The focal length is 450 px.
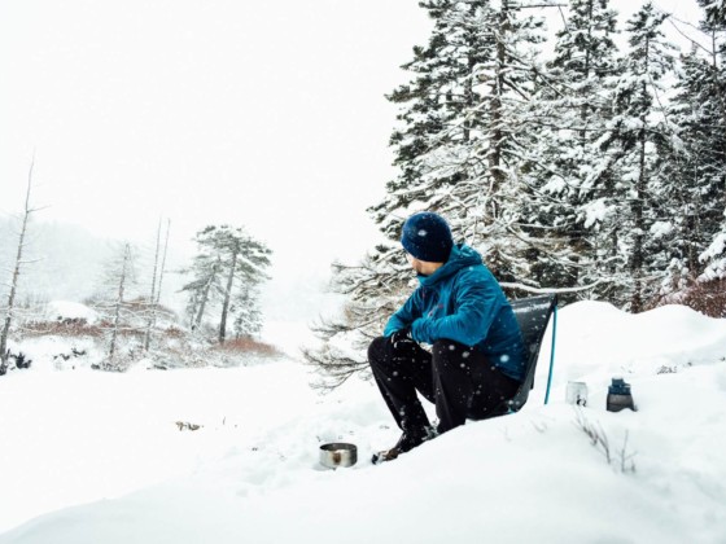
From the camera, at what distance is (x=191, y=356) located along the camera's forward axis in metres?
30.1

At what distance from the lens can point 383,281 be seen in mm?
8209

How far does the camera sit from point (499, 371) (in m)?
2.69

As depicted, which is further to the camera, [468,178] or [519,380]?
[468,178]

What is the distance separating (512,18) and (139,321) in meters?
31.5

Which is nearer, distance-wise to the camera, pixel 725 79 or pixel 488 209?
pixel 488 209

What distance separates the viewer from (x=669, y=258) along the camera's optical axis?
652 inches

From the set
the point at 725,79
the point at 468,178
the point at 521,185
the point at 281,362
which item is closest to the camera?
the point at 521,185

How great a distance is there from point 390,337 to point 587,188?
1313 centimetres

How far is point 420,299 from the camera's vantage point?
328 cm

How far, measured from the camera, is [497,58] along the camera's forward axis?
8.67 m

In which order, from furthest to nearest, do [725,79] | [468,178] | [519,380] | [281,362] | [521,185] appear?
[281,362], [725,79], [468,178], [521,185], [519,380]

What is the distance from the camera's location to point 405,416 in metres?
3.09

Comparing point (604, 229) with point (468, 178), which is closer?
point (468, 178)

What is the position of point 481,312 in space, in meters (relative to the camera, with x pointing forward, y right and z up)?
(2.56, 0.68, -0.24)

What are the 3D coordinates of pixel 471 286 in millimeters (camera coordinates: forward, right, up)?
(2682, 653, -90)

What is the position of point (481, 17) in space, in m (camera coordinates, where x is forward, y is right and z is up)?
(8.88, 2.37, 5.08)

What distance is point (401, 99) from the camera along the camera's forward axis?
13299 millimetres

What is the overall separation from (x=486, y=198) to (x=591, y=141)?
11820 mm

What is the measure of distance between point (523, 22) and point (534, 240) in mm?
6398

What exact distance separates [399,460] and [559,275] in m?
14.7

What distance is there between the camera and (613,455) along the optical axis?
5.50ft

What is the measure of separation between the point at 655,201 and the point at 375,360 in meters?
15.8
